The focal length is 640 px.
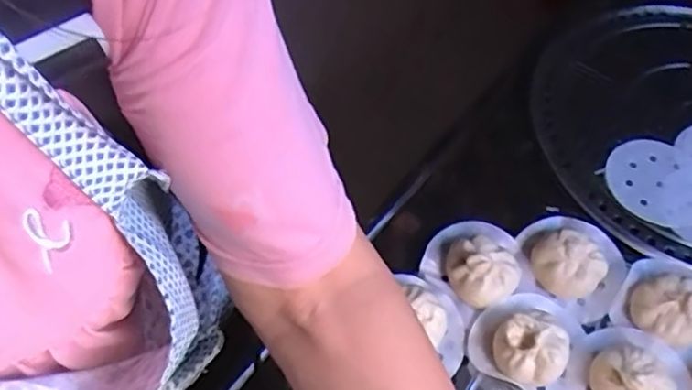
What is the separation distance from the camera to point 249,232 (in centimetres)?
27.5

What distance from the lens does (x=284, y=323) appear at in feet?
1.051

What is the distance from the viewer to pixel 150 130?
0.801 ft

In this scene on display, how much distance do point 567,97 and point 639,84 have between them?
9.5cm

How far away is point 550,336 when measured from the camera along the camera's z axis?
489mm

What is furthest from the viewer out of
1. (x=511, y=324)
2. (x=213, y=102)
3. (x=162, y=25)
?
(x=511, y=324)

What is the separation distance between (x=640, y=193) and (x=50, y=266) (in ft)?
1.778

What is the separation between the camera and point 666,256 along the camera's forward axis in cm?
56.9

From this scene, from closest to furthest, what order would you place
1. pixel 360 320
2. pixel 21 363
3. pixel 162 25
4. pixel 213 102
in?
1. pixel 162 25
2. pixel 213 102
3. pixel 21 363
4. pixel 360 320

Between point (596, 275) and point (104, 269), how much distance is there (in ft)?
1.379

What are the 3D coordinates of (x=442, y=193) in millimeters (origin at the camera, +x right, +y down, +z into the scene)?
(91, -1, 604)

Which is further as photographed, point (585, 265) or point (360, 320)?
point (585, 265)

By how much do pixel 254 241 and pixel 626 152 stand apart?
49.2cm

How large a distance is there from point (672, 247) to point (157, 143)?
0.497m

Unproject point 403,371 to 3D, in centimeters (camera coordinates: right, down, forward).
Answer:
(2.7, 8.3, 30.0)

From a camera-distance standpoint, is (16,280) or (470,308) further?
(470,308)

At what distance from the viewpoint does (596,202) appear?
598 mm

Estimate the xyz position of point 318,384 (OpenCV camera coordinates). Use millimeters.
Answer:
(-13, 92, 309)

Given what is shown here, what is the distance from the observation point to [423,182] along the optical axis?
628 millimetres

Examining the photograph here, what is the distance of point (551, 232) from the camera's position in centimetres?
56.1

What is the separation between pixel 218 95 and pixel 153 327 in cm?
17.7

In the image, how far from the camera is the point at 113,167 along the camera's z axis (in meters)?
0.242
